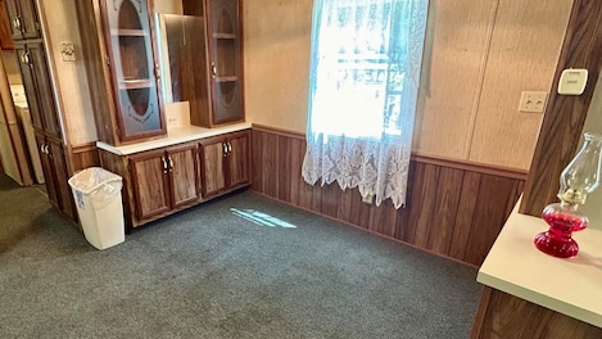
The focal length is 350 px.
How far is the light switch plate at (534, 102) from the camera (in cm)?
205.9
